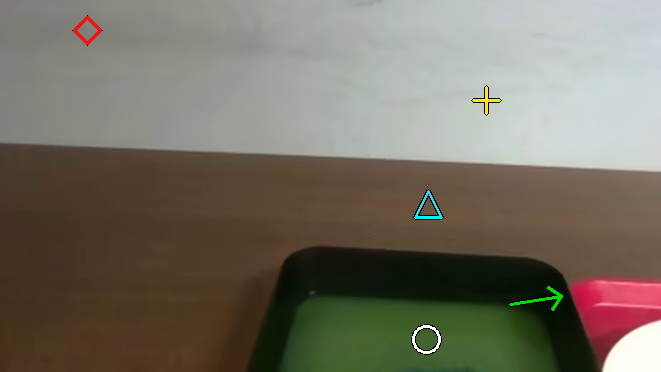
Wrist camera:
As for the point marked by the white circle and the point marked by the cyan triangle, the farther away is the point marked by the cyan triangle.
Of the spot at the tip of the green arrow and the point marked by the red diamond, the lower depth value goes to the spot at the tip of the green arrow.
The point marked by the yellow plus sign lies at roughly 59.2 cm from the camera.
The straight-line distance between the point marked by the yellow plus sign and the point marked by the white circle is 33.4 cm.
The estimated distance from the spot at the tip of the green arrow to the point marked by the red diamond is 55.1 cm.
